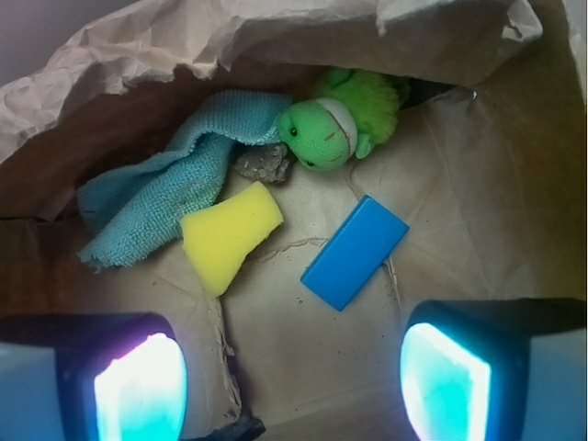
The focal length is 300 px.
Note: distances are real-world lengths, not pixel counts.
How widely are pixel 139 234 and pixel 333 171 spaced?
121 millimetres

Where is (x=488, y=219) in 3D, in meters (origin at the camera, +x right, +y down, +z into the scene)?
(0.128, -0.003, 0.179)

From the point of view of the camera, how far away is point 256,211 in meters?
0.165

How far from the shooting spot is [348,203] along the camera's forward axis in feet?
0.624

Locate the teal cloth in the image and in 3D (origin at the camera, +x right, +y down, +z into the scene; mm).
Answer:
(166, 197), at (-60, -15, 161)

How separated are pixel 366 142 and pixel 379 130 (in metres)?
0.011

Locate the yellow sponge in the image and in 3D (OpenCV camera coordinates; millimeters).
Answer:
(228, 232), at (-27, 4, 160)

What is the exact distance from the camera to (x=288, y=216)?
0.192 meters

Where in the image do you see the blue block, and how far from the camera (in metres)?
[356,253], 0.170 metres

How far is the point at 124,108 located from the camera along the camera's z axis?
142 millimetres

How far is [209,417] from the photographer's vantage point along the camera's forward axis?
0.177 meters

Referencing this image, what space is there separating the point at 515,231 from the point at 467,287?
43 mm

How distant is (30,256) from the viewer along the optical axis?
0.582 ft

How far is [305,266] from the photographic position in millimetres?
187

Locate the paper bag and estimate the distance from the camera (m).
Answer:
[478, 203], 0.182 m

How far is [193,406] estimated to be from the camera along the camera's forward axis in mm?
178

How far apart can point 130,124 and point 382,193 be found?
5.92 inches

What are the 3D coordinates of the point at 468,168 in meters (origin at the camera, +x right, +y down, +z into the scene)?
(0.117, -0.035, 0.183)
